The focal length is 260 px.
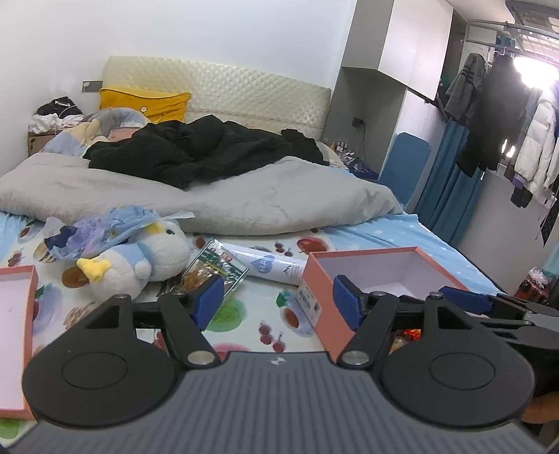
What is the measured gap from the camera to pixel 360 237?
85.6 cm

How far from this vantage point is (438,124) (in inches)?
81.88

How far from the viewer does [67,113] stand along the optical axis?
4.137ft

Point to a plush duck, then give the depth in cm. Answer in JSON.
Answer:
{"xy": [147, 255], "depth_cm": 42.3}

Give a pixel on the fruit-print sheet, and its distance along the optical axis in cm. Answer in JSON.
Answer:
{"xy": [245, 314], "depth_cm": 47.0}

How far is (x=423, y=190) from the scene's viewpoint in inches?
97.08

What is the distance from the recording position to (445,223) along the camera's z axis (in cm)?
223.0

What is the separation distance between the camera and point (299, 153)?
158.0 centimetres

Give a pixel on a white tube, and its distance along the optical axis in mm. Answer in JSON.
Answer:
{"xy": [269, 265], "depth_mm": 549}

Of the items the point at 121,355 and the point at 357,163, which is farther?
the point at 357,163

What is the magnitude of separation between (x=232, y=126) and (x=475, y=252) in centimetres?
243.5

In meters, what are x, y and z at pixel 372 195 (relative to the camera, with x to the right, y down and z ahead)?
(0.364, -0.092, 0.972)

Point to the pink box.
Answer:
(327,297)

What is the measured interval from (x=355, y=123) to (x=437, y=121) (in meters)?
0.832

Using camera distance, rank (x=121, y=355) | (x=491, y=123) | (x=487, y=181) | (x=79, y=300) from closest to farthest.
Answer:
(x=121, y=355)
(x=79, y=300)
(x=491, y=123)
(x=487, y=181)

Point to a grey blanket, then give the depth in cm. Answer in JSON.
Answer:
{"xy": [210, 196], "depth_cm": 69.3}

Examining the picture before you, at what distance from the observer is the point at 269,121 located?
6.486 ft

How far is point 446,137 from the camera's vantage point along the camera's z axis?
213.2cm

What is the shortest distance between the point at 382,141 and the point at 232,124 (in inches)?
56.87

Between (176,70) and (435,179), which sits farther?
(435,179)

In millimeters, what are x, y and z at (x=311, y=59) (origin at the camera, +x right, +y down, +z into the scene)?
(273, -1349, 1909)

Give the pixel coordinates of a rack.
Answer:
(505, 49)

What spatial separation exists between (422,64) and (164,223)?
225.4cm
